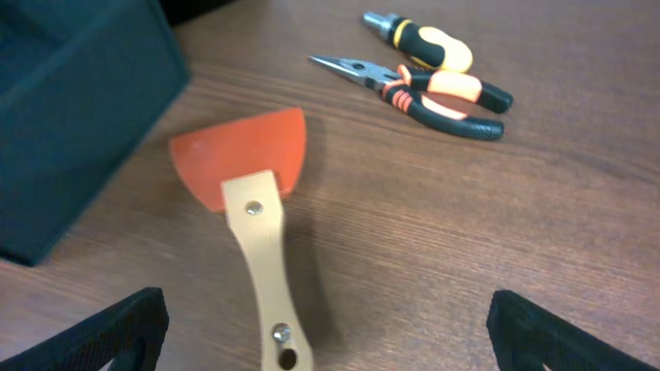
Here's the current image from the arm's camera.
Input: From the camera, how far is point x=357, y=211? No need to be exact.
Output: 222 mm
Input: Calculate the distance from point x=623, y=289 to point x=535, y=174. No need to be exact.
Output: 83 mm
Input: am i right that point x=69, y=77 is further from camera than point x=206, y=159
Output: no
